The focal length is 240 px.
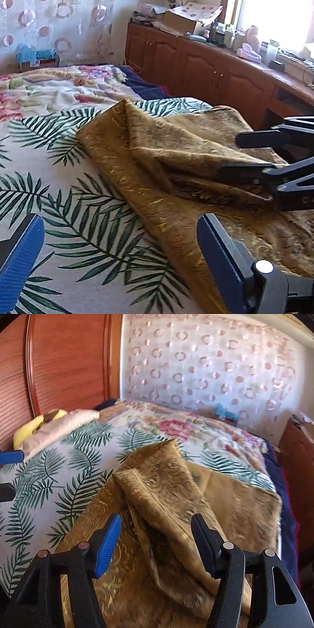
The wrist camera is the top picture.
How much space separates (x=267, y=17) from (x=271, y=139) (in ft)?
5.954

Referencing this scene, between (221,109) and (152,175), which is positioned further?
(221,109)

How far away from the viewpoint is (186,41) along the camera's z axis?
1.590 meters

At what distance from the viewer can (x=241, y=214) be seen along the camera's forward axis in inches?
9.57

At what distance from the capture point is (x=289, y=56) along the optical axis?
4.603ft

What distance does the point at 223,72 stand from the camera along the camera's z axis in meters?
1.441

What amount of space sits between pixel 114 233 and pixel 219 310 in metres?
0.119

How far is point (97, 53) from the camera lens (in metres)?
1.967

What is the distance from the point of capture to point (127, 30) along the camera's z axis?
6.639 ft

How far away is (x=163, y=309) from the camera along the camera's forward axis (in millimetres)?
167

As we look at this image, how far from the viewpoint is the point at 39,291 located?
0.153 meters

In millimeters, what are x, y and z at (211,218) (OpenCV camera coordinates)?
(25, 28, 108)

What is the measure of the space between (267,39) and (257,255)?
71.88 inches

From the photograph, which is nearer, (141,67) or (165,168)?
(165,168)

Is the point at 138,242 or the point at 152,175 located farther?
the point at 152,175

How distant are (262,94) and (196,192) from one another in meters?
1.244

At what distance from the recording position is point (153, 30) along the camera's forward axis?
1.790m

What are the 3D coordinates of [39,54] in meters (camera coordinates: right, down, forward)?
(-0.874, -0.795, 1.588)

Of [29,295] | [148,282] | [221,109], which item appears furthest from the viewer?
[221,109]

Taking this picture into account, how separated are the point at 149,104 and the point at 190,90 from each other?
1.314m

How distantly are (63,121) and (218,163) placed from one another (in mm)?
235

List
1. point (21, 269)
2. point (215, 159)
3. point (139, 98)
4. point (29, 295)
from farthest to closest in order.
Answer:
point (139, 98) → point (215, 159) → point (29, 295) → point (21, 269)

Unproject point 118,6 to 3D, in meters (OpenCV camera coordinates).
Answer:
(-0.291, -1.321, 1.825)
